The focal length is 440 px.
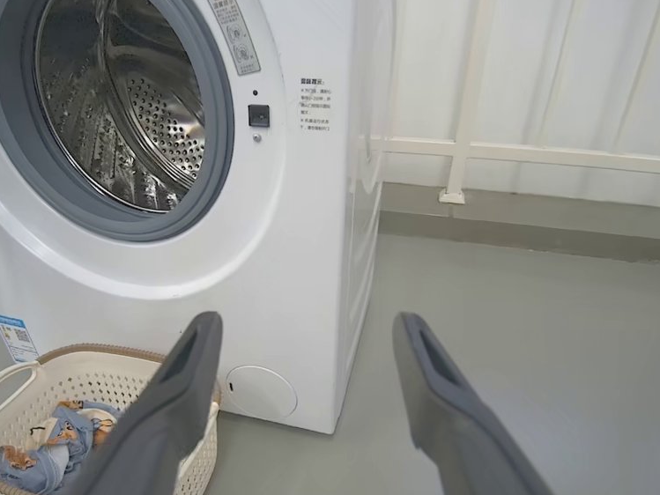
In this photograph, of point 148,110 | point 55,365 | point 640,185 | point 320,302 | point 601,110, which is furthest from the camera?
point 640,185

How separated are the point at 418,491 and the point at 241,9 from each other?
0.589 meters

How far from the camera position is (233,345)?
1.847ft

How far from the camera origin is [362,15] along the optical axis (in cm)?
39.1

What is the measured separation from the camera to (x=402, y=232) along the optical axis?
4.106ft

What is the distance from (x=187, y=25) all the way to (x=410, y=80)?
90.4 cm

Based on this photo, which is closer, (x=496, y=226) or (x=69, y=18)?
(x=69, y=18)

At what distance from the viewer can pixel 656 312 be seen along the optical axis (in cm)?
95.9

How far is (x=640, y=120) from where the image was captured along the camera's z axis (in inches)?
44.59

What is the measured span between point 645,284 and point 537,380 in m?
0.504

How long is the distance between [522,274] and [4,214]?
104.5 cm

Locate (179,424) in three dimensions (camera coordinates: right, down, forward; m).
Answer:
(-0.025, 0.029, 0.070)

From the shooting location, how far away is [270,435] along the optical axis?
0.632 meters

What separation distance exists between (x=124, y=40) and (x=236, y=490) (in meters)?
0.753

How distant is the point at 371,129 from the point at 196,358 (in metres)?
0.516

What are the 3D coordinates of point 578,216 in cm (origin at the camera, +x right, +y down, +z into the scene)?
(67.0, -8.4, 124.4)

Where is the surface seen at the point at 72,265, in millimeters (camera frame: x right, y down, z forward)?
(-356, 25, 575)

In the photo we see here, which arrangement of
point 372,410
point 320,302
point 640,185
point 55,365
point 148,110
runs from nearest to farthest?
1. point 320,302
2. point 55,365
3. point 372,410
4. point 148,110
5. point 640,185

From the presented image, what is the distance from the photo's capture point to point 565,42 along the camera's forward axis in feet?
3.558

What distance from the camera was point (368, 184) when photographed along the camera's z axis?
0.603 metres

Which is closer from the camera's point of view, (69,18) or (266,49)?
(266,49)

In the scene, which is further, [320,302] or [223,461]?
[223,461]

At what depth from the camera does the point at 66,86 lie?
65.7cm
